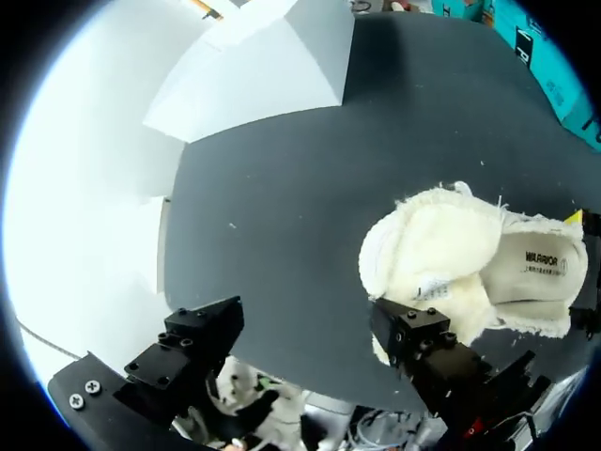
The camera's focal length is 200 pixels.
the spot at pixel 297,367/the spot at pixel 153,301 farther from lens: The spot at pixel 153,301
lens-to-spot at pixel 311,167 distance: 21.8 centimeters
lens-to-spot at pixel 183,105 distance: 22.1 centimeters
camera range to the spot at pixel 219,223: 27.3 centimeters
